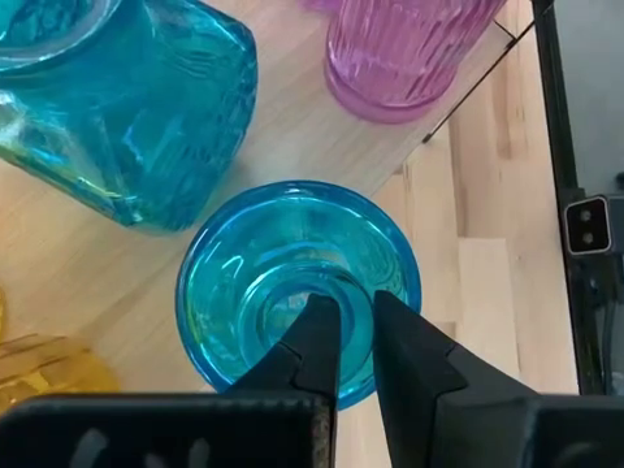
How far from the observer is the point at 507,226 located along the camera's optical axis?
366 mm

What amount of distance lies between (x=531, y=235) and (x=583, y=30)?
1498mm

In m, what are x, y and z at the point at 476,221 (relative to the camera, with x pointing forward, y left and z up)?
(0.365, -0.144, 0.011)

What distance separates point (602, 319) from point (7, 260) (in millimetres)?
413

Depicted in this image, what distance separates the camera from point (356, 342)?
0.108m

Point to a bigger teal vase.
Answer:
[98, 117]

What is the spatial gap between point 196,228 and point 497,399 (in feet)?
0.550

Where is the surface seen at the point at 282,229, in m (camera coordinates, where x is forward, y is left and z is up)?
(0.115, 0.008, 0.001)

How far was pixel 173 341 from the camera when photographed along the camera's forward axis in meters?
0.193

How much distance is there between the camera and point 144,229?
0.655ft

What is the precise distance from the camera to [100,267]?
19.6 centimetres

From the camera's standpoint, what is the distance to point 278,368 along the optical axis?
6.5 cm

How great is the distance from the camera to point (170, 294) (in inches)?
7.71

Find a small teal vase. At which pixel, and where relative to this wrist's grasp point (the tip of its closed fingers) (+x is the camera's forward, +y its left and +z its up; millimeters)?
(291, 281), offset (4, 18, 7)

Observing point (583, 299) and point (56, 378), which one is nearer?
point (56, 378)

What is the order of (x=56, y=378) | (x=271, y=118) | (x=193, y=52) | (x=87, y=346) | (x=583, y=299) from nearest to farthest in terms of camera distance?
(x=193, y=52) < (x=56, y=378) < (x=87, y=346) < (x=271, y=118) < (x=583, y=299)

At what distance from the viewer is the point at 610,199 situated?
0.321 m

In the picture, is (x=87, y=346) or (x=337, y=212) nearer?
(x=337, y=212)

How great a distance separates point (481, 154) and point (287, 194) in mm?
313
